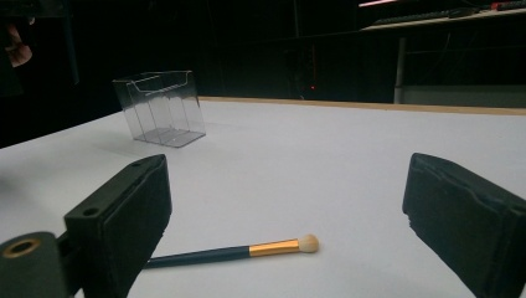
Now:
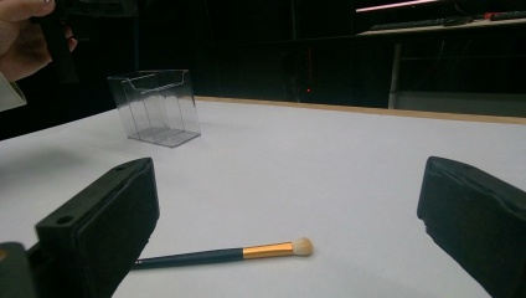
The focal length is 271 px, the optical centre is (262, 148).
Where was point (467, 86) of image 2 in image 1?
[474, 78]
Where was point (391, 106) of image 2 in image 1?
[397, 101]
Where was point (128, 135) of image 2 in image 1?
[134, 137]
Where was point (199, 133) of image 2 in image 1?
[204, 133]
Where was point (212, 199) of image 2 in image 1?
[218, 198]
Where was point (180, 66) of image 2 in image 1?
[184, 67]
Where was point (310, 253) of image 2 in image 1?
[316, 250]
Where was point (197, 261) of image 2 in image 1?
[205, 259]
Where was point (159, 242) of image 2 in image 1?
[168, 241]
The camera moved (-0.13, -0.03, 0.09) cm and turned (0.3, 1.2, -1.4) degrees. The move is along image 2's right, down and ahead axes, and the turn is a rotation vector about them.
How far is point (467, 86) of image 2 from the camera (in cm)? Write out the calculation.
In image 1: (474, 78)
Lens distortion: small
Without the rotation = (474, 78) rotated by (-0.3, -1.2, 1.4) degrees = (466, 86)
Shift in x = 466 - 467 = -1 px, too small to triangulate
Depth by eye: about 159.8 cm
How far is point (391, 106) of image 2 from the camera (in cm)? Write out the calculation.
In image 1: (397, 101)
Lens distortion: small
Without the rotation = (397, 101) rotated by (-0.3, -1.2, 1.4) degrees = (391, 106)
Shift in x = 391 - 391 = 0 px, too small to triangulate
Depth by eye: about 165.2 cm
